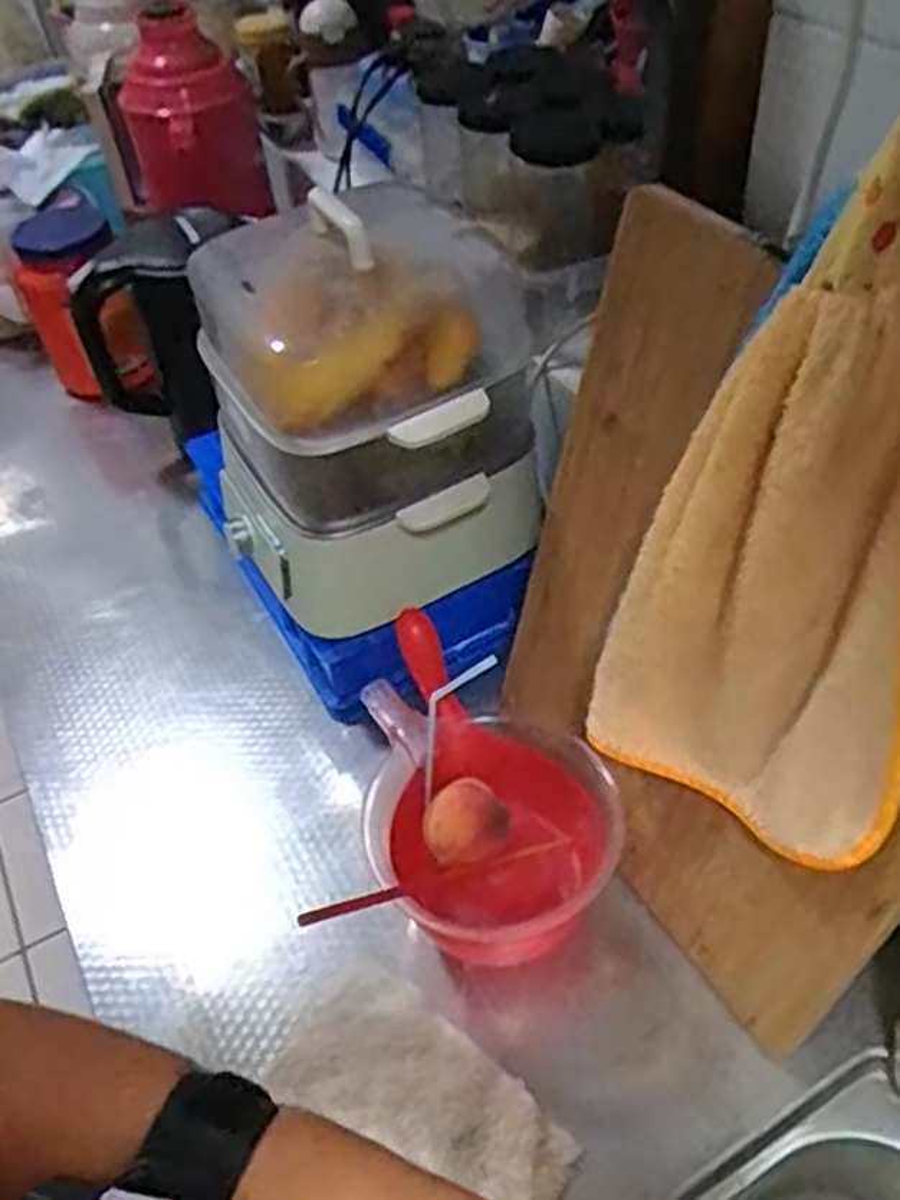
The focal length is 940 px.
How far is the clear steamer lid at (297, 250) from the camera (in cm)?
65.9
